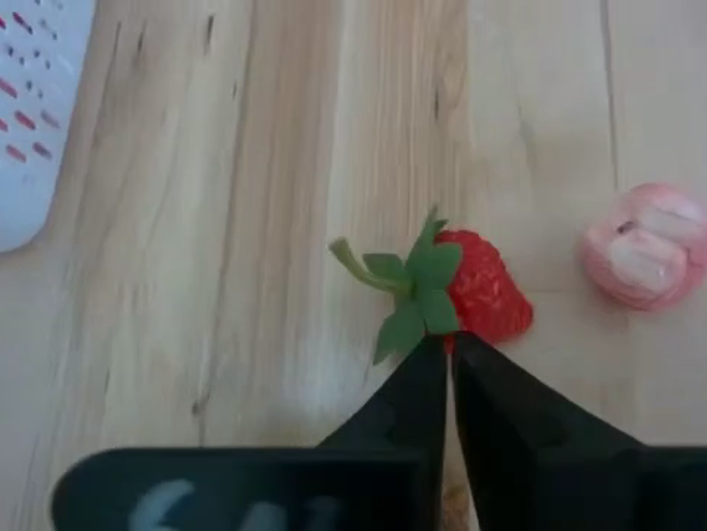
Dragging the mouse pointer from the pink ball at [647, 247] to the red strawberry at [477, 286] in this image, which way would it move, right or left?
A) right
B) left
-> B
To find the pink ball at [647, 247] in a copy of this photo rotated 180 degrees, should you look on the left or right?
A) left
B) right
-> A
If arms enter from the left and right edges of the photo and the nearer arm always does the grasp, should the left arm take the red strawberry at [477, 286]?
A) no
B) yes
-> A
